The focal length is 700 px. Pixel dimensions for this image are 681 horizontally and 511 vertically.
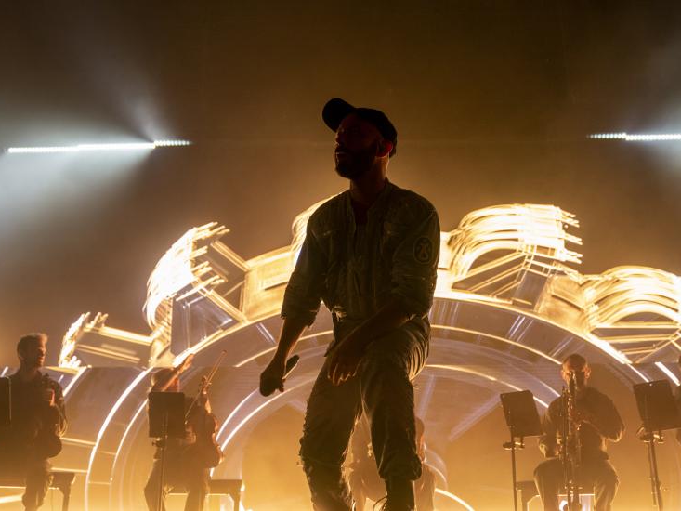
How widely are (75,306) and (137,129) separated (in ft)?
6.63

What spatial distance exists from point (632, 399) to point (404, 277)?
4.82 meters

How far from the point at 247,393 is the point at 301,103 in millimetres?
3140

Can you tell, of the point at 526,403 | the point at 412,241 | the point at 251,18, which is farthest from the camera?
the point at 251,18

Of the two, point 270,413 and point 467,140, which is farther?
point 467,140

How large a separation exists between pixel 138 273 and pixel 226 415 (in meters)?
1.95

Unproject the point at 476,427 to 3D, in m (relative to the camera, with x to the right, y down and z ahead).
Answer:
(1.16, 1.47, 6.00)

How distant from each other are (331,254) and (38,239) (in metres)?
6.22

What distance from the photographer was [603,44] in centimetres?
709

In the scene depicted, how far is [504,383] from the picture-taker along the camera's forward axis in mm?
6280

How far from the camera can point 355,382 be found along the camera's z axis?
220 centimetres

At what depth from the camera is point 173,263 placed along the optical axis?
24.0ft

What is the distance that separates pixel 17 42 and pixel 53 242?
210cm

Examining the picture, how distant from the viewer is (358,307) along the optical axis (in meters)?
2.26

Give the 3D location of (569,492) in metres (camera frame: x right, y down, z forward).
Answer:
(1.57, 1.62, 4.79)

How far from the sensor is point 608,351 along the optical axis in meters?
6.47

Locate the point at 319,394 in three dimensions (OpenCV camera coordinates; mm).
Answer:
(-66, 434, 2203)

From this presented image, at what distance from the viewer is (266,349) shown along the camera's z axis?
6689 millimetres

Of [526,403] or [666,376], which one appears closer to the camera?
[526,403]

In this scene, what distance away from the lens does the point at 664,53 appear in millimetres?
6980

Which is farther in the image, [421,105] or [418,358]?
[421,105]

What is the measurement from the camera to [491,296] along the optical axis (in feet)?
22.0

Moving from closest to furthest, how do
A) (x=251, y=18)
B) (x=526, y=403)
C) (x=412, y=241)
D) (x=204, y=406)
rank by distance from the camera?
(x=412, y=241), (x=526, y=403), (x=204, y=406), (x=251, y=18)
